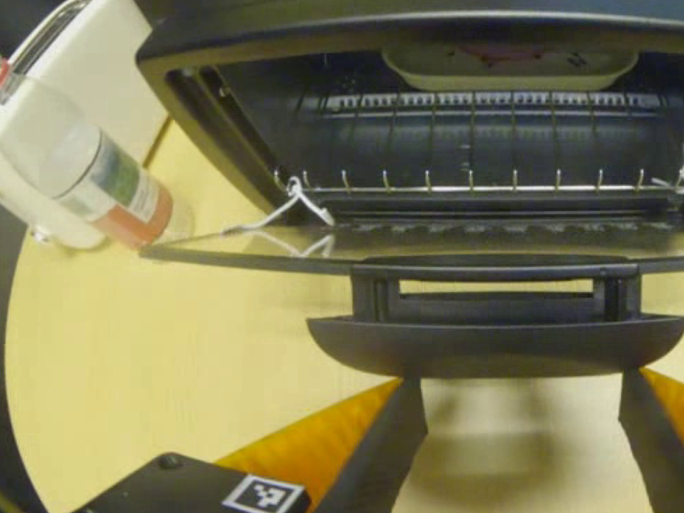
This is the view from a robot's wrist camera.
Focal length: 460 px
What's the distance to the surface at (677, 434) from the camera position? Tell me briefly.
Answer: The depth is 86 mm.
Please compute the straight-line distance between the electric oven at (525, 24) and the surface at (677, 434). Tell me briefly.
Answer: Best guess: 141 mm.
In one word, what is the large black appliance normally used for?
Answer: Cooking
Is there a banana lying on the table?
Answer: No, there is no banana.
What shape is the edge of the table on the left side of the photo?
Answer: The table's edge on the left is curved.
